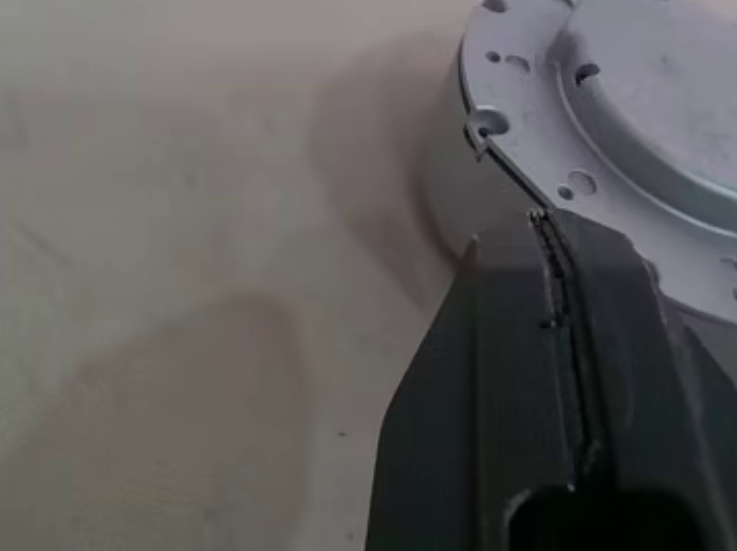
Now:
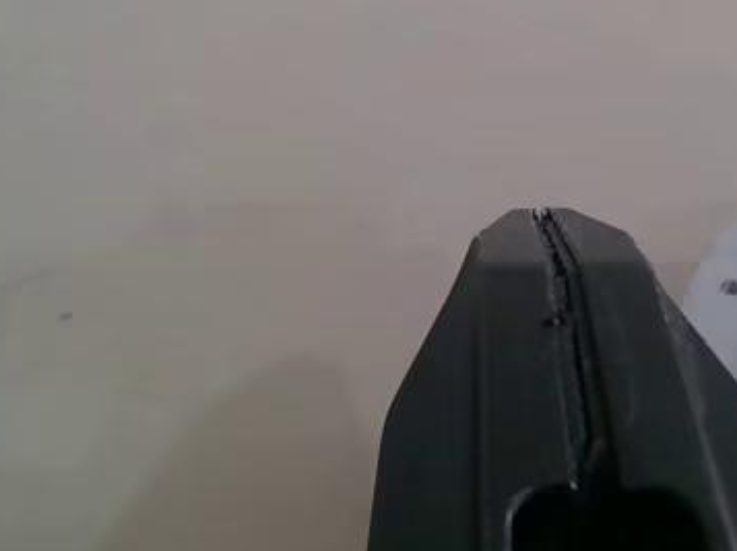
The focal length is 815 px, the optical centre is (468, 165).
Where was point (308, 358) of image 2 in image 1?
[177, 0]
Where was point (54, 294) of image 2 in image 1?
out of view
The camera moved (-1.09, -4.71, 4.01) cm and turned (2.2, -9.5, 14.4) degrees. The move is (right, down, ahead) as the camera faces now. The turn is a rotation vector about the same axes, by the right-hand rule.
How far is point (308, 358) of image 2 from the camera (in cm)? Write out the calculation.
Match in image 1: (177, 0)
Lens distortion: small
With the camera's turn undone = (177, 0) rotated by (-2.2, 9.5, -14.4) degrees = (296, 96)
Shift in y = 96 - 358 = -262 px
Pixels from centre = 96 - 165 = -69 px
Depth = (focal length * move down - pixels from centre * move ahead) / shift = (815 * (-4.71) - (-69) * 4.01) / (-262) = (-3838.65 - (-276.69)) / (-262) = -3561.96 / (-262) = 13.6 cm
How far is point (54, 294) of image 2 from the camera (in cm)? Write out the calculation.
Match in image 1: out of view, so can't triangulate
Estimated depth: about 14.5 cm
